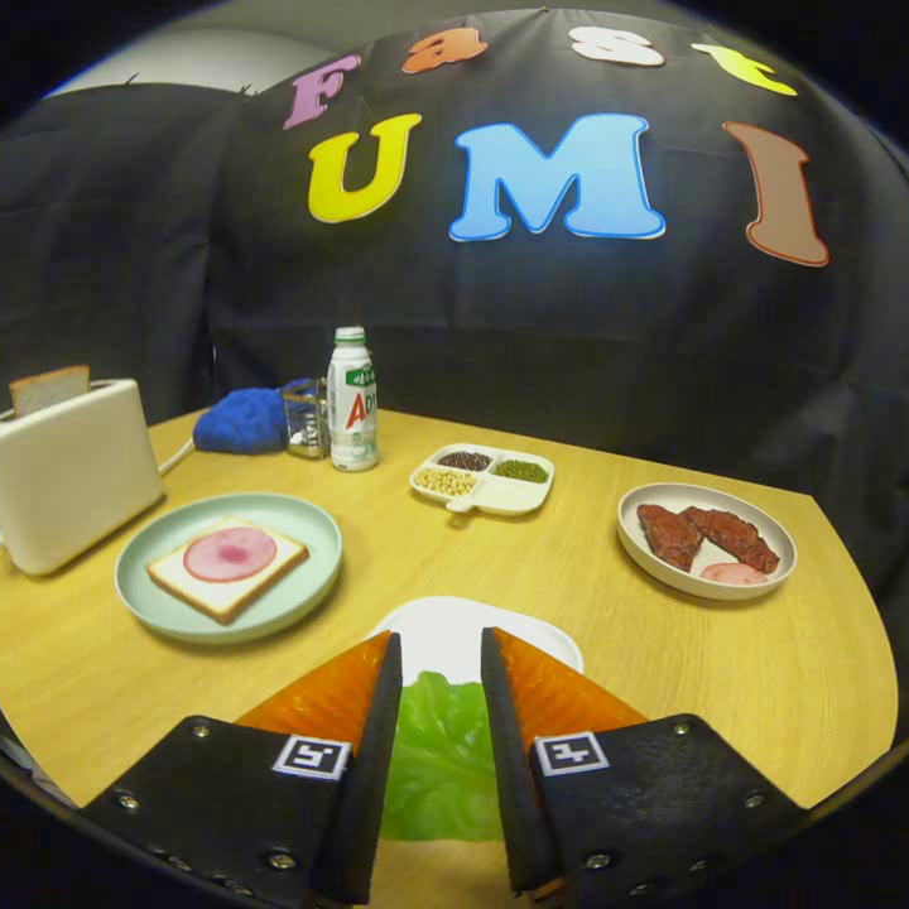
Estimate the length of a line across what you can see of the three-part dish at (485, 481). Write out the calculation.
Actual size ≈ 16.6 cm
Edges: (412, 470), (550, 490)
Apparent size = √((550 - 412)² + (490 - 470)²) = 139 px
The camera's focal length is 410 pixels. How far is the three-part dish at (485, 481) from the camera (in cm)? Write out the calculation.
Distance = focal length · actual size / apparent size = 410 · 16.6 / 139 = 49.0 cm
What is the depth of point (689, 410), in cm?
55.7
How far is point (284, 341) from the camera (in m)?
0.886
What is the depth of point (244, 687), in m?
0.208
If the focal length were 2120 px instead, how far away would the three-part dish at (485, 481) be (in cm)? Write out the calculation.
Distance = focal length · actual size / apparent size = 2120 · 16.6 / 139 = 253.2 cm
